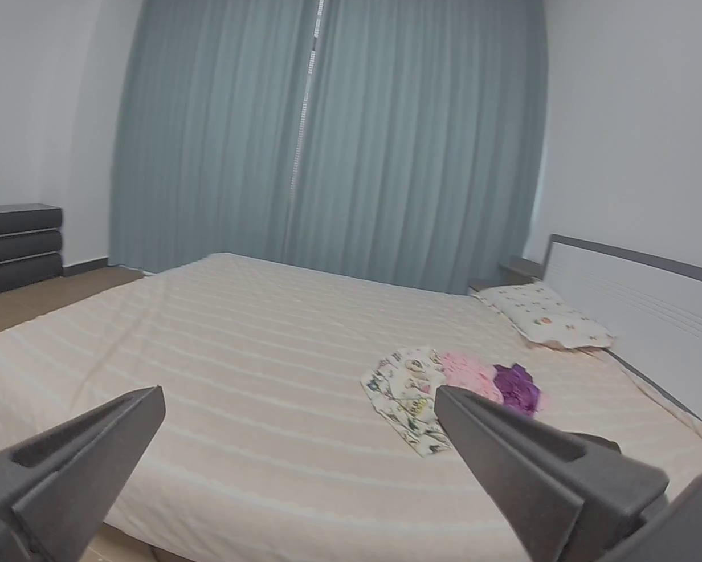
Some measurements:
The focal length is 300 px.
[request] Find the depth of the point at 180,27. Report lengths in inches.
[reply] 61.0 in.
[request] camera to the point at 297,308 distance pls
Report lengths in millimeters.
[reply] 1092 mm.
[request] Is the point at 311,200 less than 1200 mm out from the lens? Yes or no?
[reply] No.
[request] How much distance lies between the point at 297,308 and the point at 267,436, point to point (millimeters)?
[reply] 633 mm.
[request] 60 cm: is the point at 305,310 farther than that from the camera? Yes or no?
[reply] Yes.
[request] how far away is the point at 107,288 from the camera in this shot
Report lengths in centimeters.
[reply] 166.1 cm.
